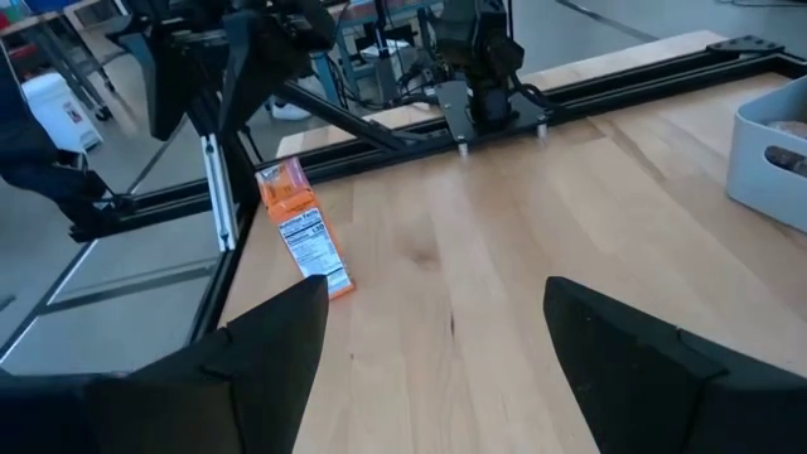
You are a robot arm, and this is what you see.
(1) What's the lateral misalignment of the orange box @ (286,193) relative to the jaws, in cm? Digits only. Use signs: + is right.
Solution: -10.3
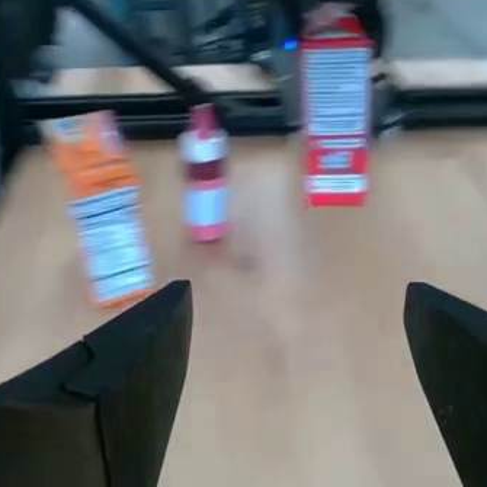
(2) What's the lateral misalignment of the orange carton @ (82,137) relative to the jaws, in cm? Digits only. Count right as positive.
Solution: -12.3
